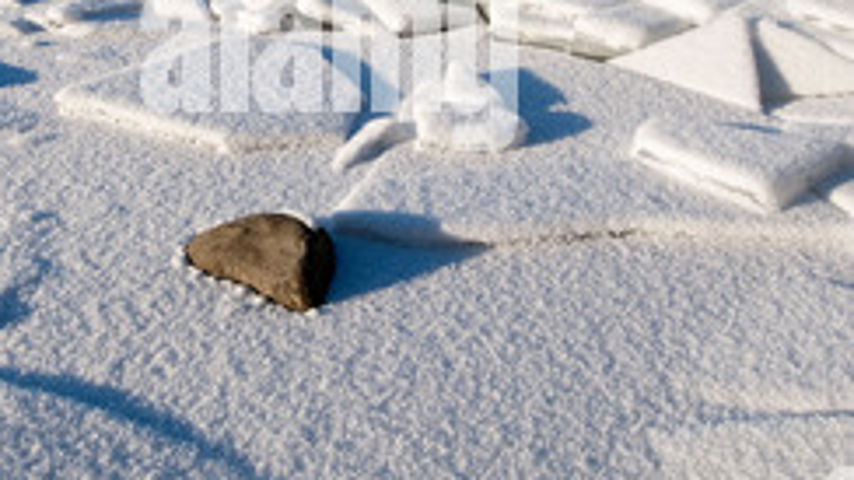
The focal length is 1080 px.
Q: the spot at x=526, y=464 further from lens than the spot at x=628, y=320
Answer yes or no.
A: No.
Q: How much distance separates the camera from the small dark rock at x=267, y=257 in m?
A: 1.54 meters.
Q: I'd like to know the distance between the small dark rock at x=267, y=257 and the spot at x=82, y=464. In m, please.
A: 0.42 meters.
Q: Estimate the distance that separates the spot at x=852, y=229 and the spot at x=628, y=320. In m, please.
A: 0.42 meters.
